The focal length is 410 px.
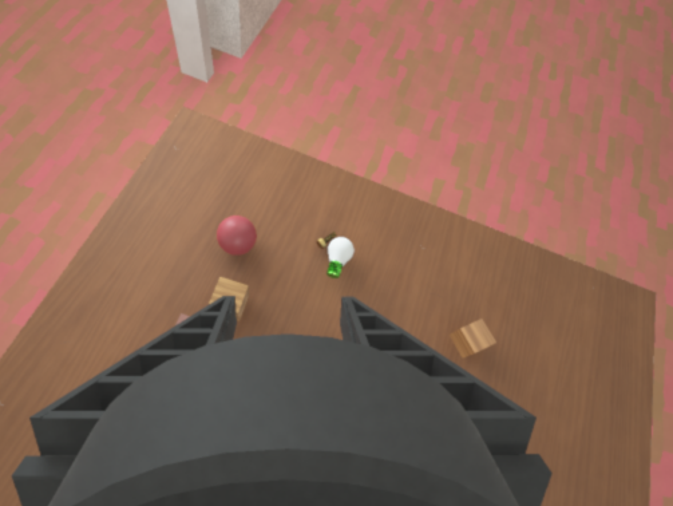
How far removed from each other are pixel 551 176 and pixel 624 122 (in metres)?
0.50

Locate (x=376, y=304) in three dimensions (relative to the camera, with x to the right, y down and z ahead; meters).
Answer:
(0.040, 0.053, 0.426)

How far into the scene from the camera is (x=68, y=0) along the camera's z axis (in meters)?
1.67

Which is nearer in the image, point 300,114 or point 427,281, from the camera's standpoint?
point 427,281

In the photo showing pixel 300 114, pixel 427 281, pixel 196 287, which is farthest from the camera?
pixel 300 114

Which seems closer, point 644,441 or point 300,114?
point 644,441

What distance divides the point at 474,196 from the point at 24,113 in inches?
65.38

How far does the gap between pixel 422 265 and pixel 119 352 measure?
31.3cm

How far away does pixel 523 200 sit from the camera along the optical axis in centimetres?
161.6

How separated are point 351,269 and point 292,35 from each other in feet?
5.46

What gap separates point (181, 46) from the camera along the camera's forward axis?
4.872ft

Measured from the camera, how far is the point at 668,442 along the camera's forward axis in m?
1.31

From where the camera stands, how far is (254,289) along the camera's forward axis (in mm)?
410

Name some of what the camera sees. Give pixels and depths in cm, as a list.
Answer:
- bulb [339, 256]: 41.7 cm
- ball [236, 234]: 39.0 cm
- block [232, 289]: 37.7 cm

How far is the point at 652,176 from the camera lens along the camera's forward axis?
1.78 metres

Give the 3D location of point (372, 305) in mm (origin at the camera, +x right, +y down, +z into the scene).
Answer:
(36, 54, 425)

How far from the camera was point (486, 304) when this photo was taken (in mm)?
448

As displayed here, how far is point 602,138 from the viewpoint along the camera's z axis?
182.2cm
